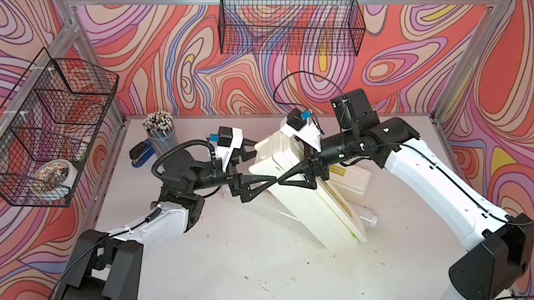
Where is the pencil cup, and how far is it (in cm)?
(159, 126), 95.0 cm
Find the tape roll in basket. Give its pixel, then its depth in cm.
(61, 172), 74.3 cm
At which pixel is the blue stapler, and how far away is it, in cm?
(139, 152), 106.6 cm
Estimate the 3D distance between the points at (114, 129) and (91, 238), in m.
0.860
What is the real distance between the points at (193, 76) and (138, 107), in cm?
25.9
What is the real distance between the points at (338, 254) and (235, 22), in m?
0.730
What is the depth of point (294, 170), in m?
0.657
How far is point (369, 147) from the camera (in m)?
0.561
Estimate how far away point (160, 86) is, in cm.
116.3
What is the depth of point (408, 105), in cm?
124.8
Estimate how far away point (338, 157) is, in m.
0.653
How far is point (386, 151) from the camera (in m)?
0.543
